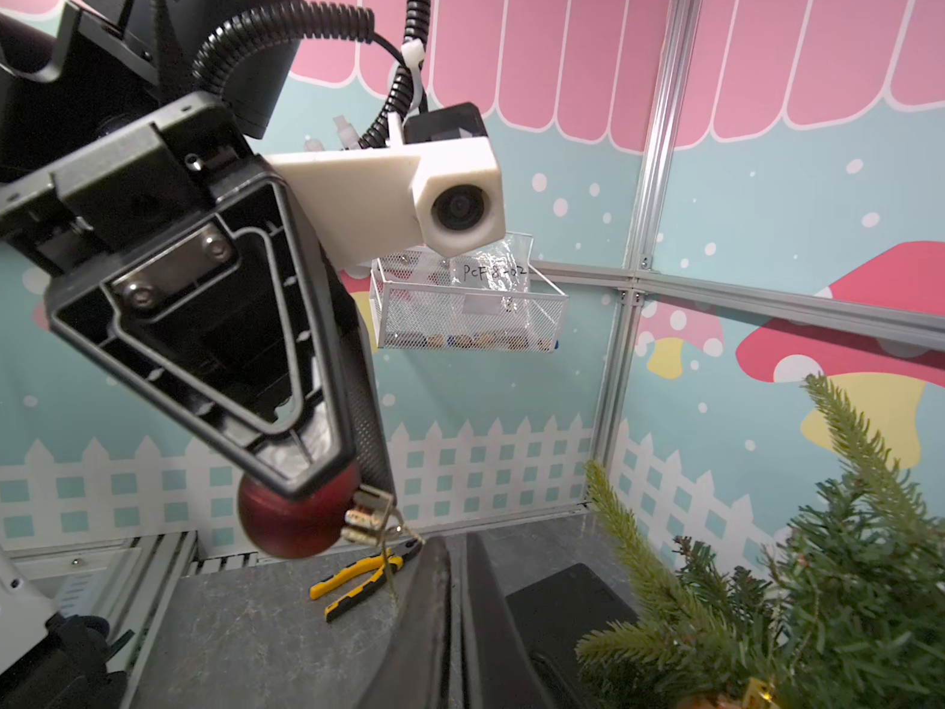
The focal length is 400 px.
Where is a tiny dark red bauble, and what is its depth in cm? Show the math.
Position in the image: (292, 530)
Edges: (239, 519), (346, 509)
Apparent size = √((346 - 239)² + (519 - 509)²) = 107 px
True size ≈ 2.4 cm
Depth = focal length · true size / apparent size = 400 · 2.4 / 107 = 9.0 cm
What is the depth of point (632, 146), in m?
0.717
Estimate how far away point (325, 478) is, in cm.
8.6
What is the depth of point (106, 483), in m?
0.563
